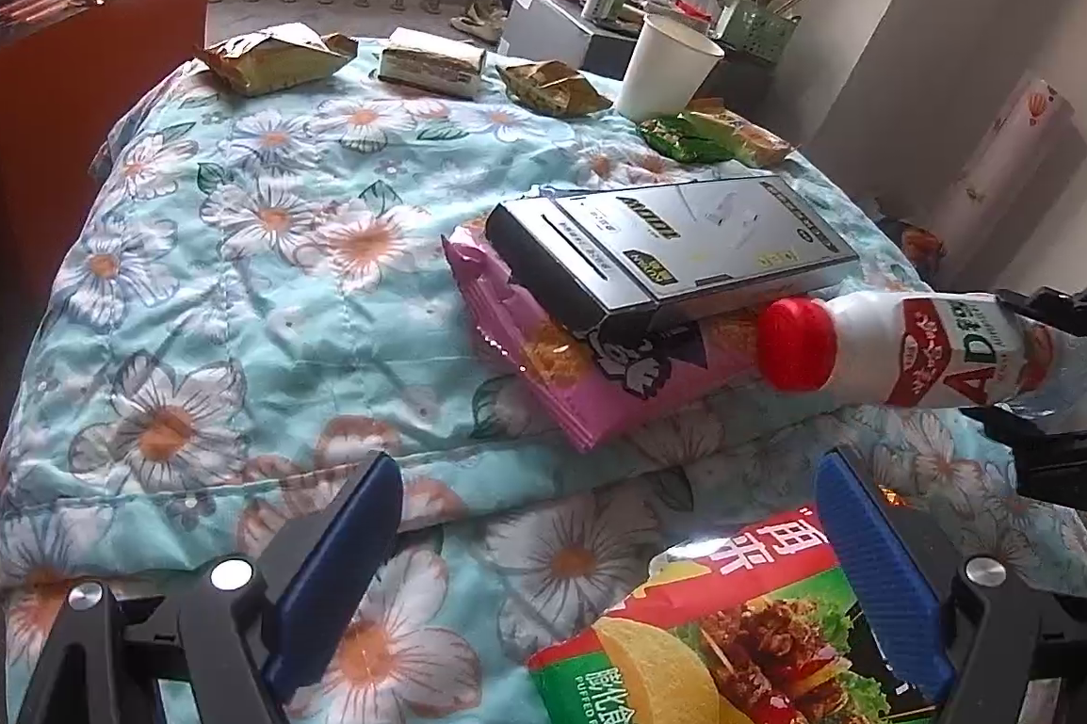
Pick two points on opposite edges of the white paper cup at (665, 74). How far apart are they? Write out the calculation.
Physical span ≈ 6.0 cm
Endpoints: (629, 61), (700, 88)
Apparent span = √((700 − 629)² + (88 − 61)²) = 76 px
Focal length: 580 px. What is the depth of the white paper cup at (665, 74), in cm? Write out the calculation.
Depth = focal length × physical span / apparent span = 580 × 6.0 / 76 = 45.8 cm
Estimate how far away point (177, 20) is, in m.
0.611
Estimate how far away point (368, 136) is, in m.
0.293
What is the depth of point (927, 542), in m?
0.077
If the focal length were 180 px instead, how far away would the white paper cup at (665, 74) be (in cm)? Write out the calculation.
Depth = focal length × physical span / apparent span = 180 × 6.0 / 76 = 14.2 cm
